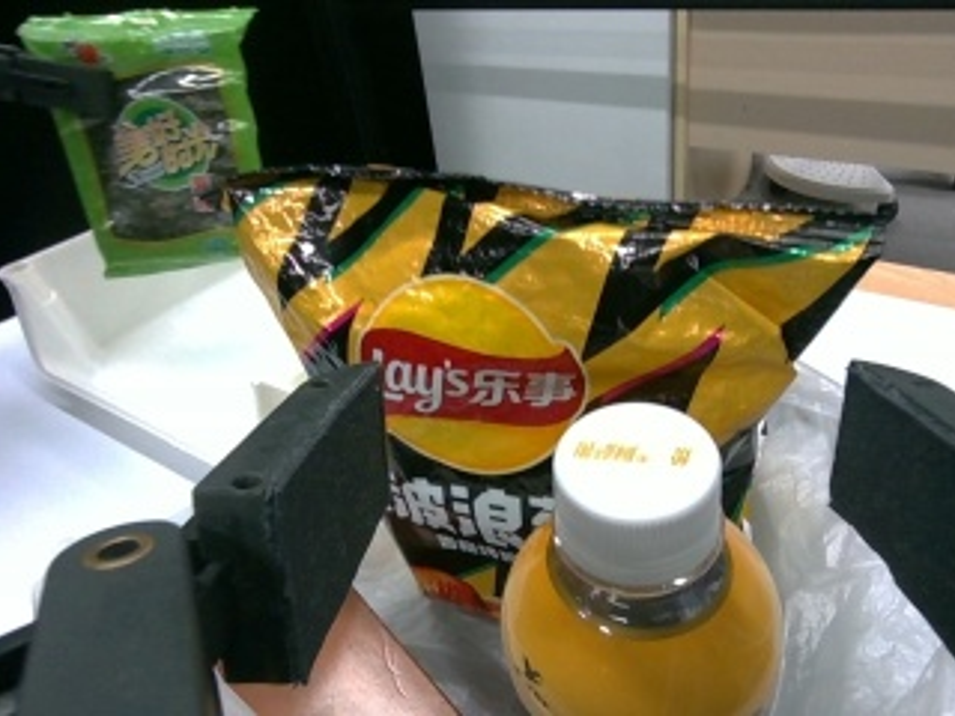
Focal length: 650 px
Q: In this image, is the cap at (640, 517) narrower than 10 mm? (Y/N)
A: N
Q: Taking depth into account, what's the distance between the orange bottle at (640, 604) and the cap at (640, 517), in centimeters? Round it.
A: 2 cm
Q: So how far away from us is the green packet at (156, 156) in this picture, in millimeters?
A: 362 mm
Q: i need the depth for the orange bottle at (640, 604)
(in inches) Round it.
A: 5 in
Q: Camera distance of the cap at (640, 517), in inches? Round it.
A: 4 in
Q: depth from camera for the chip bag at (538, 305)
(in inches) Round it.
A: 6 in
